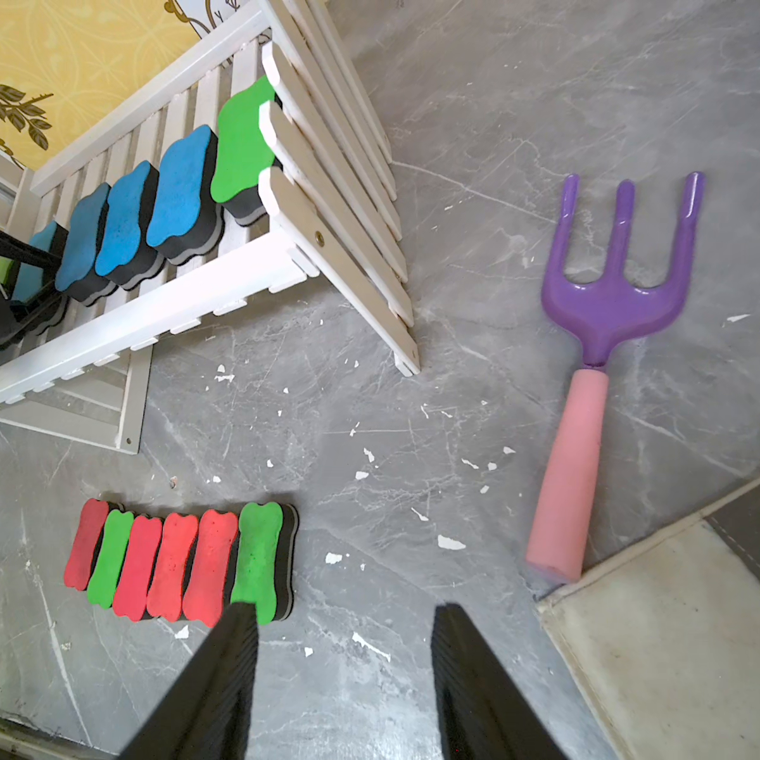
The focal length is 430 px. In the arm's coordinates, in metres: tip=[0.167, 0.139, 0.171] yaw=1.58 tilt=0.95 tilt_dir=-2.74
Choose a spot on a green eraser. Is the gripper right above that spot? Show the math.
Green eraser: pixel (101, 589)
Where the gripper would land: (485, 593)
Gap right in the picture: about -0.298 m
Gap up in the picture: about -0.005 m
Picture right, in the arm's axes = (cos(yaw), sin(yaw)) = (cos(1.58), sin(1.58)) = (-0.009, 1.000)
Picture up, in the arm's axes = (-sin(yaw), cos(yaw)) = (-1.000, -0.009)
Move = gap right * picture right + gap up * picture up = -0.298 * (-0.009, 1.000) + (-0.005) * (-1.000, -0.009) = (0.008, -0.298) m
Goal = tip + move = (0.167, 0.139) + (0.008, -0.298) = (0.175, -0.159) m
Length of the move = sqrt(0.008^2 + (-0.298)^2) = 0.298 m
Lined up (within 0.02 m)? 0.298 >= 0.02, so no
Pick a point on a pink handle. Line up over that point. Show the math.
Pink handle: pixel (570, 481)
Where the gripper would land: (485, 593)
Gap right in the picture: about 0.050 m
Gap up in the picture: about 0.051 m
Picture right, in the arm's axes = (cos(yaw), sin(yaw)) = (cos(1.58), sin(1.58)) = (-0.009, 1.000)
Picture up, in the arm's axes = (-sin(yaw), cos(yaw)) = (-1.000, -0.009)
Move = gap right * picture right + gap up * picture up = 0.050 * (-0.009, 1.000) + 0.051 * (-1.000, -0.009) = (-0.051, 0.050) m
Goal = tip + move = (0.167, 0.139) + (-0.051, 0.050) = (0.116, 0.189) m
Length of the move = sqrt((-0.051)^2 + 0.050^2) = 0.071 m
Lined up before moving (within 0.02 m)? 0.071 >= 0.02, so no
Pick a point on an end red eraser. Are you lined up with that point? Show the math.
End red eraser: pixel (97, 508)
Where the gripper would land: (485, 593)
Gap right in the picture: about -0.323 m
Gap up in the picture: about 0.056 m
Picture right, in the arm's axes = (cos(yaw), sin(yaw)) = (cos(1.58), sin(1.58)) = (-0.009, 1.000)
Picture up, in the arm's axes = (-sin(yaw), cos(yaw)) = (-1.000, -0.009)
Move = gap right * picture right + gap up * picture up = -0.323 * (-0.009, 1.000) + 0.056 * (-1.000, -0.009) = (-0.053, -0.324) m
Goal = tip + move = (0.167, 0.139) + (-0.053, -0.324) = (0.114, -0.185) m
Length of the move = sqrt((-0.053)^2 + (-0.324)^2) = 0.328 m
Lined up (within 0.02 m)? 0.328 >= 0.02, so no
